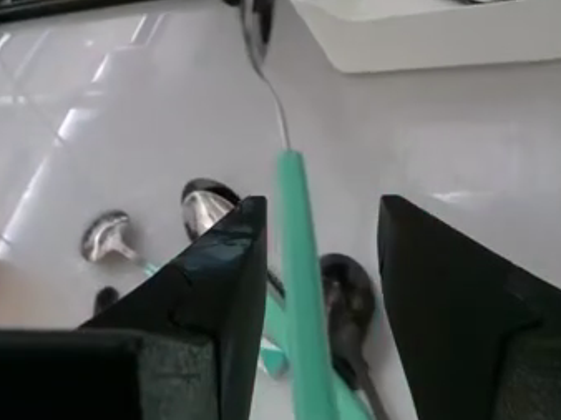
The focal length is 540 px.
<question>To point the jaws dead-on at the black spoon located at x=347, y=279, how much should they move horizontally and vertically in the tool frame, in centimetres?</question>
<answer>Right 3.4 centimetres, down 12.4 centimetres</answer>
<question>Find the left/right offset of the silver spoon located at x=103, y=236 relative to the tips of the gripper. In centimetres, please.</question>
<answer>Left 13.2 centimetres</answer>
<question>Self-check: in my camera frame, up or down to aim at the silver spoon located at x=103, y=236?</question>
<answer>Down</answer>
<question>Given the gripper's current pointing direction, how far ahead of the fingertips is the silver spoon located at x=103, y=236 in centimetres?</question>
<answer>24.7 centimetres</answer>
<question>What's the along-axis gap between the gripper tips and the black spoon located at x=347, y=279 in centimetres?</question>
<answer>15.8 centimetres</answer>
